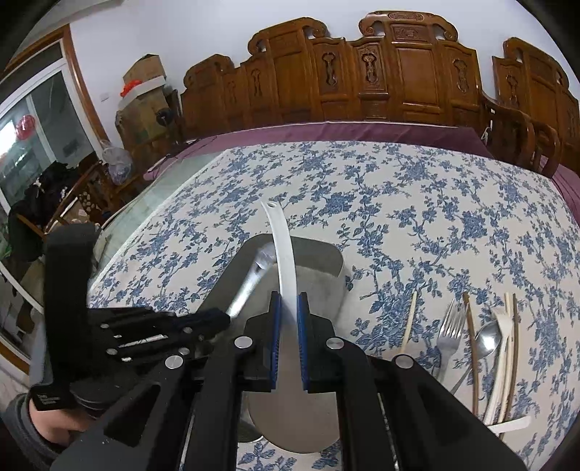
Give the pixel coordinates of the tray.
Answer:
[326,261]

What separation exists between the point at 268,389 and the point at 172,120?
1.91 meters

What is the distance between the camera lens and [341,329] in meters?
0.22

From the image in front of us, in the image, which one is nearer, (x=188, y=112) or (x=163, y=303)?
(x=163, y=303)

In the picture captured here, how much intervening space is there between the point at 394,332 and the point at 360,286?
0.07 metres

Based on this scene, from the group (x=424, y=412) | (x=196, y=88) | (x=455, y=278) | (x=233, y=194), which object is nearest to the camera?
(x=424, y=412)

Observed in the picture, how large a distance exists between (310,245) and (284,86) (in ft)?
4.13

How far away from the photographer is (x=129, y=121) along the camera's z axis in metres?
1.31

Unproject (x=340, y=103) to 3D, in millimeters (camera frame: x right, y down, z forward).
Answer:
(277, -757, 999)

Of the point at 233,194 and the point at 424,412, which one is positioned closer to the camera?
the point at 424,412

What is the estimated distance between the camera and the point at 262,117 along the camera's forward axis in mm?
1260

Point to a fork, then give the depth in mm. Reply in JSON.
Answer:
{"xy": [448, 333], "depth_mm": 174}

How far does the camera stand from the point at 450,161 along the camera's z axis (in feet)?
1.25

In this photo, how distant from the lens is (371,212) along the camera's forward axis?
1.079 feet

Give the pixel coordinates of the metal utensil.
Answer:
[250, 283]

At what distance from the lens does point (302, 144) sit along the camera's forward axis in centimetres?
58.8

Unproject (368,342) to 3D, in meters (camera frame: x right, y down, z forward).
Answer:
(0.080, 0.098, 0.198)

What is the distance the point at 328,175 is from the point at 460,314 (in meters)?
0.35

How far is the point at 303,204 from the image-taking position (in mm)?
382

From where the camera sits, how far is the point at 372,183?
0.38 metres
